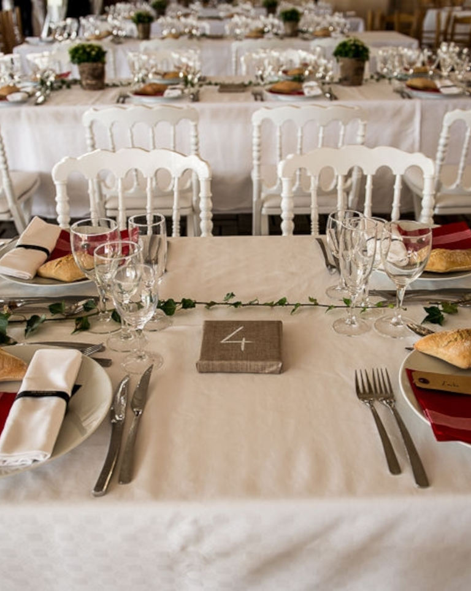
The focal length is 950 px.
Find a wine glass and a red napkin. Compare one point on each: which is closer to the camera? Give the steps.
Wine glass: at (402, 266), depth ≈ 136.5 cm
Red napkin: at (66, 244), depth ≈ 163.8 cm
Compare the depths: 136.5 < 163.8
Answer: wine glass
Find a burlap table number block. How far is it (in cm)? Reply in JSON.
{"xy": [241, 346], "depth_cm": 130.8}
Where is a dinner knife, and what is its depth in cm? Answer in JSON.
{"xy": [134, 425], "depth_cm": 118.3}
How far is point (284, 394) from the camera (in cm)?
124.1
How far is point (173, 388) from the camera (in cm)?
125.8
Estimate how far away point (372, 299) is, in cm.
147.0
